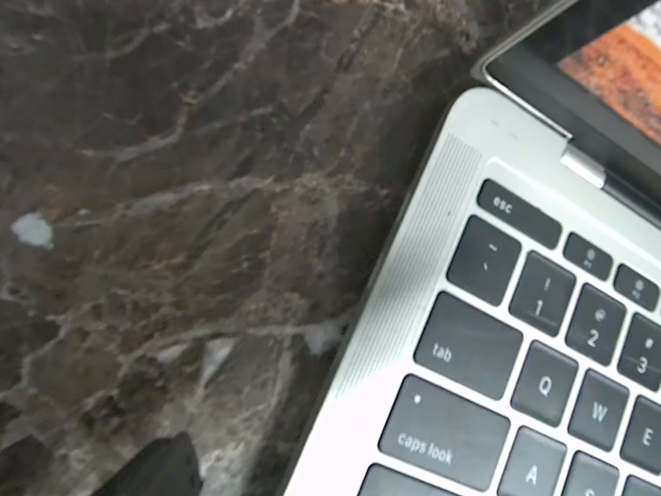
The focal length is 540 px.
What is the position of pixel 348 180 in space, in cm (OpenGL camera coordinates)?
(0.5, 1.5, -12.9)

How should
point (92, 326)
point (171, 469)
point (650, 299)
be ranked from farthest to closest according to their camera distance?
1. point (650, 299)
2. point (92, 326)
3. point (171, 469)

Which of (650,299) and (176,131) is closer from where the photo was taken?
(176,131)

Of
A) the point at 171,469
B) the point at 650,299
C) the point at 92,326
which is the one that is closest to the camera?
the point at 171,469

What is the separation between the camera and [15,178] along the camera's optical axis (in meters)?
0.114

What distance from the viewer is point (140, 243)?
12.0 cm

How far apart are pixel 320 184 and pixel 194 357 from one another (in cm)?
4.2

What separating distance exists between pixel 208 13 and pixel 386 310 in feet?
0.238

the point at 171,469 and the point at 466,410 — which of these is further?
the point at 466,410

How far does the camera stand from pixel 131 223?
0.391 feet

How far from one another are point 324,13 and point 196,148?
4.1 cm

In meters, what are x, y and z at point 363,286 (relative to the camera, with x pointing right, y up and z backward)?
(0.009, -0.008, -0.132)

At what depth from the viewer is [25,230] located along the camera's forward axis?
0.115 m

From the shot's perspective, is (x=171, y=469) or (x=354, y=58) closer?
(x=171, y=469)

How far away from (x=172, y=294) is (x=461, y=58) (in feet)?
0.278

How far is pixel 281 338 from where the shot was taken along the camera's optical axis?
128 millimetres

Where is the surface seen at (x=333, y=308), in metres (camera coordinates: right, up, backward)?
(0.002, -0.012, -0.130)

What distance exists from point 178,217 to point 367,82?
0.050 m

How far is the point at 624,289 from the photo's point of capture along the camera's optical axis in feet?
0.464

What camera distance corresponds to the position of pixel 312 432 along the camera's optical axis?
125 mm

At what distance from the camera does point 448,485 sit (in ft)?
0.447

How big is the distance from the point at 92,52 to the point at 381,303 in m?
0.077

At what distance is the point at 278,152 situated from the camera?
0.125 m
